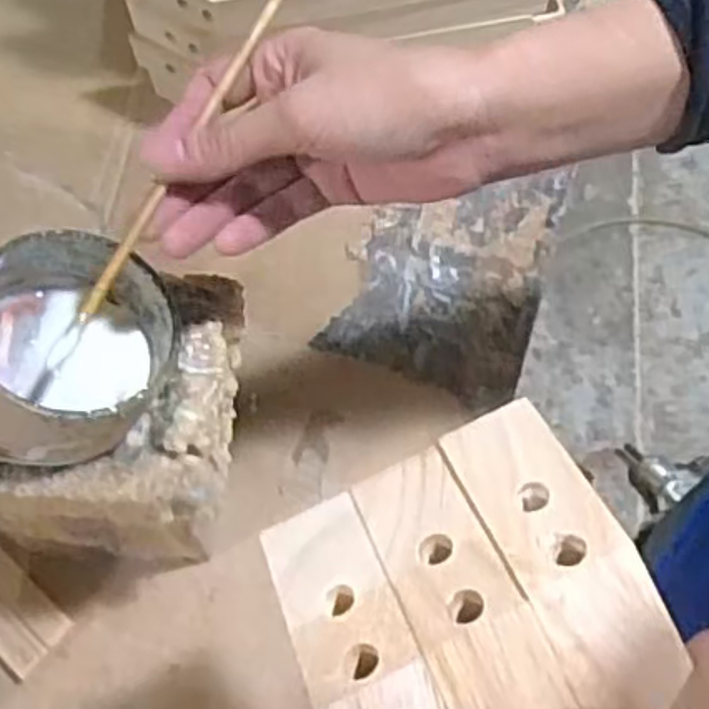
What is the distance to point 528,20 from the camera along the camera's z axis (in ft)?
2.054

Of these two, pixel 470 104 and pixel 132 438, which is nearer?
pixel 470 104

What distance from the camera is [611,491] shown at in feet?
4.473

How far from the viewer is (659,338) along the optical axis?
148.8 cm

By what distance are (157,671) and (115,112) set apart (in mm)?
383

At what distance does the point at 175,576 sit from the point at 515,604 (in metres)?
0.318

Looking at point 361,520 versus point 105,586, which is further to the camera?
point 105,586

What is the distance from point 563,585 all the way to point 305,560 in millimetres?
74

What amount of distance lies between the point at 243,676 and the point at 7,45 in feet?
1.647

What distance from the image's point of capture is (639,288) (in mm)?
1529

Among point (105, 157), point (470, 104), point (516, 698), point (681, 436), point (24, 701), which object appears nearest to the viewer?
point (516, 698)

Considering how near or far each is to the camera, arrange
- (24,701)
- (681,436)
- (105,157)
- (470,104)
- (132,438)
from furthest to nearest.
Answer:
(681,436)
(105,157)
(24,701)
(132,438)
(470,104)

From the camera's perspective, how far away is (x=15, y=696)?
500 mm

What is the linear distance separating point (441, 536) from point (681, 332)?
1319 mm

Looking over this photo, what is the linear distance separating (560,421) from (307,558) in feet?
3.901

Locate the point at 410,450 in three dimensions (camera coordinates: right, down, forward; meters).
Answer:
(0.032, 0.054, 0.550)

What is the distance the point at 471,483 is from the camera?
0.276 meters

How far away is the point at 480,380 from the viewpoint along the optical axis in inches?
22.44

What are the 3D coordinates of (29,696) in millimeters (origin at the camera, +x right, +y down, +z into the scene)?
(-168, 176, 500)

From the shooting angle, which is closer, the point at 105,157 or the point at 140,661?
the point at 140,661

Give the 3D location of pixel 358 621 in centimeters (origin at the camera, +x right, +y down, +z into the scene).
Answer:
(0.1, 7.0, 25.7)

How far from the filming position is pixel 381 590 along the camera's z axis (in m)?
0.262

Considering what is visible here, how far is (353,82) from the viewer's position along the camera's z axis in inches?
12.65
